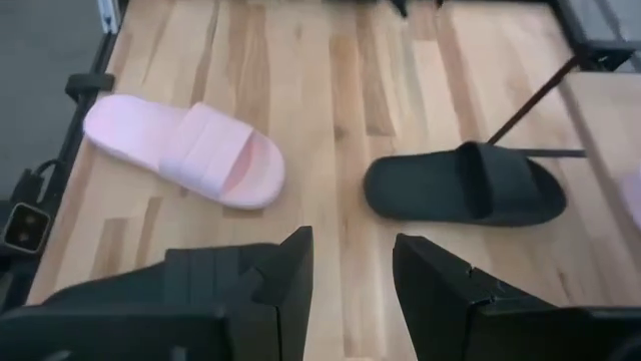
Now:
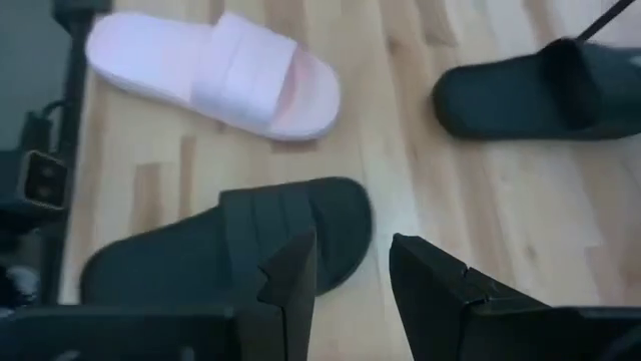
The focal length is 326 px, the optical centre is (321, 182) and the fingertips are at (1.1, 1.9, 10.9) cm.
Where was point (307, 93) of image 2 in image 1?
[258, 170]
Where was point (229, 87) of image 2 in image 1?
[189, 162]
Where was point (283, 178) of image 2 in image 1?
[229, 241]
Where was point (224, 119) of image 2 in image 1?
[186, 186]
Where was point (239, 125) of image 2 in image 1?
[199, 192]
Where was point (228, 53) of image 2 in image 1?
[193, 135]
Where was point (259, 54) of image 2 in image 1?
[219, 137]
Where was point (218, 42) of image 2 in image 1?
[188, 125]
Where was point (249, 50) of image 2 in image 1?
[211, 133]
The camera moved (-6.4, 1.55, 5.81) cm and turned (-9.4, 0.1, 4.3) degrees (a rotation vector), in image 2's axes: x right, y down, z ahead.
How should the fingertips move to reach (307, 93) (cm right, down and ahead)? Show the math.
Same point in image 1: (258, 170)
Lens distortion: small
With the camera's turn undone = (258, 170) rotated by (9.4, -0.1, -4.3) degrees = (253, 121)
Disparity in x = 253 - 307 = -54 px
Pixels from centre = 253 - 321 = -68 px
Depth = (focal length × move right - pixels from centre × move ahead) / disparity = (326 × (-6.4) - (-68) × 5.81) / (-54) = (-2086.4 - (-395.08)) / (-54) = -1691.32 / (-54) = 31.3 cm
Right of the camera = (x - centre x) × depth / focal length = (307 - 321) × 31.3 / 326 = -1.3 cm
Down from the camera = (y - centre y) × depth / focal length = (93 - 182) × 31.3 / 326 = -8.5 cm
From the fingertips = (right, down, depth) - fingertips = (-1.3, -8.5, 31.3) - (1.1, 1.9, 10.9) = (-2.4, -10.4, 20.4) cm
If I closed now, would that point be between the fingertips? no
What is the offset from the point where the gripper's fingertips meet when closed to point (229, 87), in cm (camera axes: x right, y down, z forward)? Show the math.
Same point in image 1: (189, 162)
Lens distortion: small
With the camera's turn undone = (189, 162) rotated by (9.4, -0.1, -4.3) degrees = (182, 118)
Disparity in x = 182 - 229 = -47 px
Pixels from centre = 182 - 321 = -139 px
Depth = (focal length × move right - pixels from centre × move ahead) / disparity = (326 × (-6.4) - (-139) × 5.81) / (-47) = (-2086.4 - (-807.59)) / (-47) = -1278.81 / (-47) = 27.2 cm
Right of the camera = (x - centre x) × depth / focal length = (229 - 321) × 27.2 / 326 = -7.7 cm
Down from the camera = (y - centre y) × depth / focal length = (87 - 182) × 27.2 / 326 = -7.9 cm
From the fingertips = (right, down, depth) - fingertips = (-7.7, -7.9, 27.2) - (1.1, 1.9, 10.9) = (-8.8, -9.8, 16.3) cm
If I closed now, would that point be between the fingertips? no
